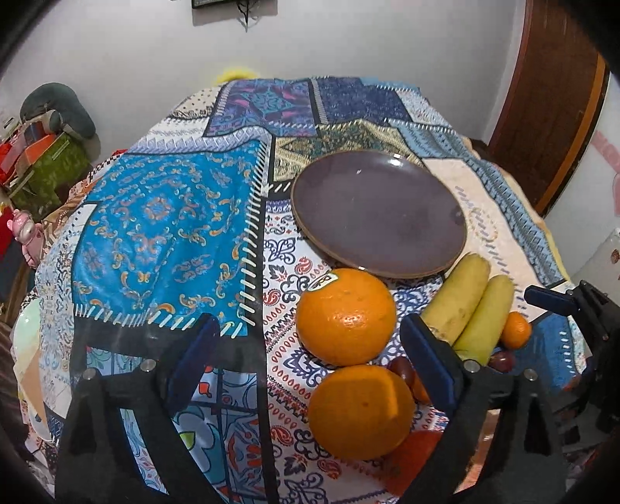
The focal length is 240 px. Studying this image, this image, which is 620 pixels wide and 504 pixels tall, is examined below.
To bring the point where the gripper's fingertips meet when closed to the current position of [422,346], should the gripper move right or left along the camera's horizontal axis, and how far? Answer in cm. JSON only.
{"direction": "right", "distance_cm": 4.5}

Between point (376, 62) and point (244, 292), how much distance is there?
4.846ft

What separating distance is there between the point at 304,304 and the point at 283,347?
43 millimetres

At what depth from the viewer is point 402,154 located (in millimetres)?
352

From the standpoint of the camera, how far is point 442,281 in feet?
0.652

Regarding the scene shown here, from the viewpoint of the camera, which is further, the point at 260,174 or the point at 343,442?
the point at 260,174

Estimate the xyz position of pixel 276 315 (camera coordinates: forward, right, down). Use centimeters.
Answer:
(17.8, -2.6, 5.1)

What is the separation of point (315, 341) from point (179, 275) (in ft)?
0.432

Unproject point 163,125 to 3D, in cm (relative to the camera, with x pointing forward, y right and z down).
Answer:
(32.7, -26.6, -22.4)

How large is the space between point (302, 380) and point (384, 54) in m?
1.554

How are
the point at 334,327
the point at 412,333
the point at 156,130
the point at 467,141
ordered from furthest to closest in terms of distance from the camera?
the point at 467,141 → the point at 156,130 → the point at 334,327 → the point at 412,333

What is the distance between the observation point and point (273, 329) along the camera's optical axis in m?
0.171

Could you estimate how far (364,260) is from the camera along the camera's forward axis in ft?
0.658

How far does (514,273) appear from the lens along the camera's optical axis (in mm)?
212

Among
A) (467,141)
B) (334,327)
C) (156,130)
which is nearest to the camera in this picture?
(334,327)

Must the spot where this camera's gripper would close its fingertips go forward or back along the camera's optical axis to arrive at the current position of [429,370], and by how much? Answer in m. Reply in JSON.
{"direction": "back", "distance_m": 0.056}

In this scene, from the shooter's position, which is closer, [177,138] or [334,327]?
[334,327]

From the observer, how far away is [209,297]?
18.7 cm

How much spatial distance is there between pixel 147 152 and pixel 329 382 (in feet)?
1.270

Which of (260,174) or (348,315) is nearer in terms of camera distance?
(348,315)

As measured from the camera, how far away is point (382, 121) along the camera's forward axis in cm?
40.7

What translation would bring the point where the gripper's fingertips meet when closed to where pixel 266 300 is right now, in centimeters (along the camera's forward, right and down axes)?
(5.3, -3.5, 0.5)

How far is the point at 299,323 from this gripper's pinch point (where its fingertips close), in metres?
0.021

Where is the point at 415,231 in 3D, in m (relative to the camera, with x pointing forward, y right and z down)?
(0.236, 0.111, -0.020)

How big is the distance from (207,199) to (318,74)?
122.3cm

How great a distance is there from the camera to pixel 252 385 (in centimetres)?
14.3

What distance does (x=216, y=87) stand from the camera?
406 mm
